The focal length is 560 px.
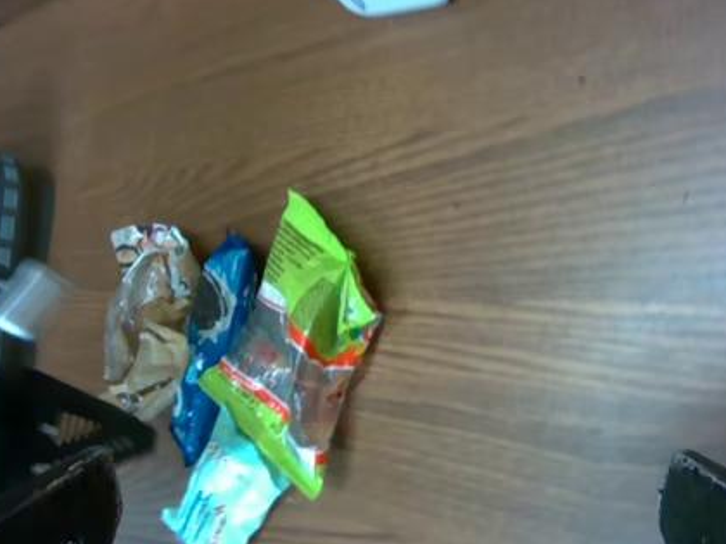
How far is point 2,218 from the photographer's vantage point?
63.8cm

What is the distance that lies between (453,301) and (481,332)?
0.093 ft

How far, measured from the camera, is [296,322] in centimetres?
39.4

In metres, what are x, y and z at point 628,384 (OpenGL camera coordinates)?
(0.151, -0.064, -0.310)

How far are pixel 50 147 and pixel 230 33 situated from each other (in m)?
0.319

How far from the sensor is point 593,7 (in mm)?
339

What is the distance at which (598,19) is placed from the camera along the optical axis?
0.336 meters

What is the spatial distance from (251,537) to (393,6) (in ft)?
1.421

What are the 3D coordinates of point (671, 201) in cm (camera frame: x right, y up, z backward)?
(17.3, 4.0, -30.5)

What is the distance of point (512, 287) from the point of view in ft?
1.160

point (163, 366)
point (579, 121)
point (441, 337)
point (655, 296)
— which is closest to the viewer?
point (655, 296)

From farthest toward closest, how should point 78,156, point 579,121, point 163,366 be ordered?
point 78,156 → point 163,366 → point 579,121

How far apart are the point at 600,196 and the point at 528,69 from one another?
98 mm

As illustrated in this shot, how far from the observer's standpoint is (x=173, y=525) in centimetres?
45.4

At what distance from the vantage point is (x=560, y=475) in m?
0.327

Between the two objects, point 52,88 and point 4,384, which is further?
point 52,88

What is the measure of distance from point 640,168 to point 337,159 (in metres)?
0.222

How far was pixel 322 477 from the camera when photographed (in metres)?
0.397

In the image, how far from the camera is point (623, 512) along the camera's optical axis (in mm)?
306

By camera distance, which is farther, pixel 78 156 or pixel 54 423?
pixel 78 156

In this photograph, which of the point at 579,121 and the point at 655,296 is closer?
the point at 655,296

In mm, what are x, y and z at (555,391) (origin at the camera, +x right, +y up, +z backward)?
(117, -72, -333)

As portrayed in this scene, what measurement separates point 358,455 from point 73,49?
60.5 centimetres
